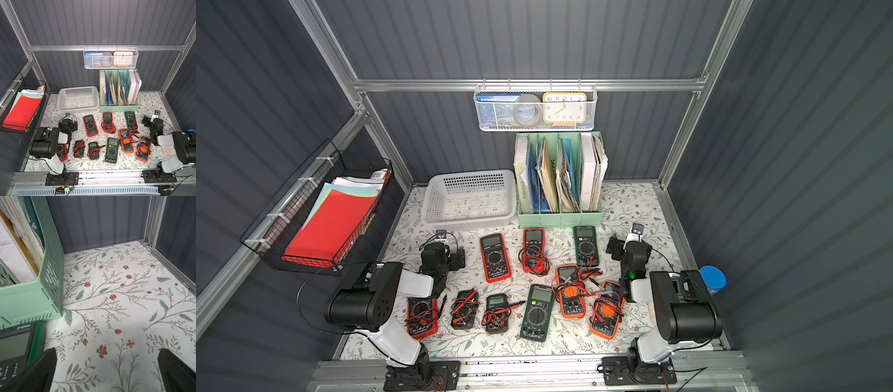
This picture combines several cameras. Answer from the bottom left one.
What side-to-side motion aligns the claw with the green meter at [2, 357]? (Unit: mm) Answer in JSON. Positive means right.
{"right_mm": -155}
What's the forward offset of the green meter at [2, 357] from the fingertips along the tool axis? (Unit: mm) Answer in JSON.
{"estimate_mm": 39}
